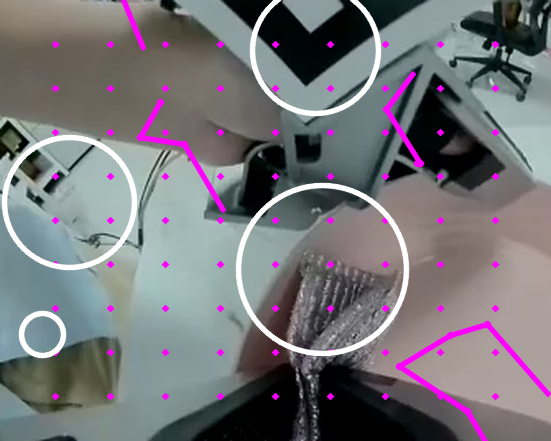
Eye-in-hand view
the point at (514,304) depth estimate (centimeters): 9.6
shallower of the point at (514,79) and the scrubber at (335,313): scrubber at (335,313)
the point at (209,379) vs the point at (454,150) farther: point at (209,379)
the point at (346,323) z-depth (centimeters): 8.9
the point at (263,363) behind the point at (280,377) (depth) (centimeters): 3.0
